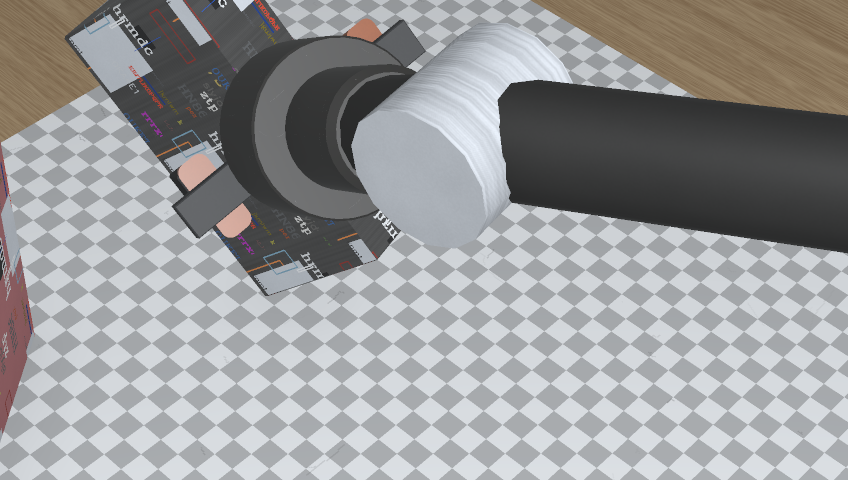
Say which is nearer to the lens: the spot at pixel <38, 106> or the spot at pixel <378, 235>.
spot at pixel <378, 235>
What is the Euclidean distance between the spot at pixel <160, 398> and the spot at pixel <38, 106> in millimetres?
1560
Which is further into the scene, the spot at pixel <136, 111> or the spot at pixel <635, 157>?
spot at pixel <136, 111>
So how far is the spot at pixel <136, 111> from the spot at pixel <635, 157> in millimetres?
358
